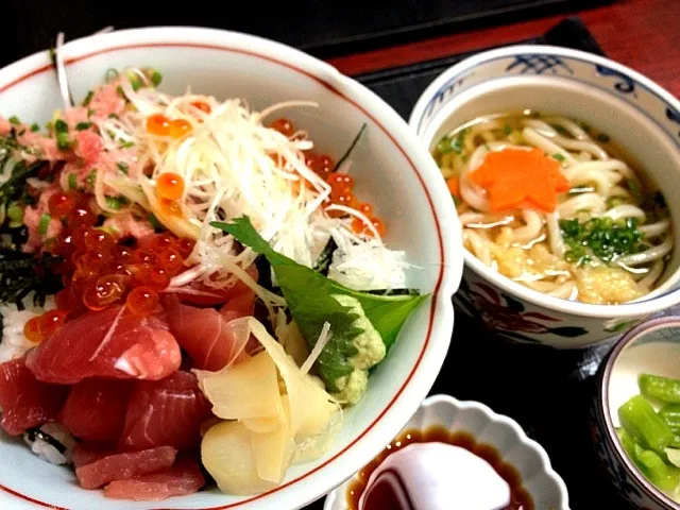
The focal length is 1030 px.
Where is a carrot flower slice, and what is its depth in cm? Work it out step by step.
Position in the image: (520, 180)
Edges: (469, 174), (568, 186)
Size in pixels = √((568 − 469)² + (186 − 174)²) = 100 px
Real size ≈ 4.1 cm
Depth = focal length × real size ÷ size in pixels = 1030 × 4.1 ÷ 100 = 42.2 cm
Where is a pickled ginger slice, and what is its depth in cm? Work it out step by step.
Position in the image: (296, 387)
Edges: (251, 317), (322, 428)
Size in pixels = √((322 − 251)² + (428 − 317)²) = 132 px
Real size ≈ 4.0 cm
Depth = focal length × real size ÷ size in pixels = 1030 × 4.0 ÷ 132 = 31.2 cm
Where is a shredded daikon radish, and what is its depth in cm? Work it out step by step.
Position in the image: (233, 186)
Edges: (99, 120), (403, 282)
Size in pixels = √((403 − 99)² + (282 − 120)²) = 344 px
Real size ≈ 11.8 cm
Depth = focal length × real size ÷ size in pixels = 1030 × 11.8 ÷ 344 = 35.3 cm
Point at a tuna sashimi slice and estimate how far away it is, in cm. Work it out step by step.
Position in the image: (106, 349)
Edges: (27, 356), (176, 342)
Size in pixels = √((176 − 27)² + (356 − 342)²) = 150 px
Real size ≈ 4.5 cm
Depth = focal length × real size ÷ size in pixels = 1030 × 4.5 ÷ 150 = 30.9 cm
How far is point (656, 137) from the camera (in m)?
0.417
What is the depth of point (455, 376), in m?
0.397
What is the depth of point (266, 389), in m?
0.301
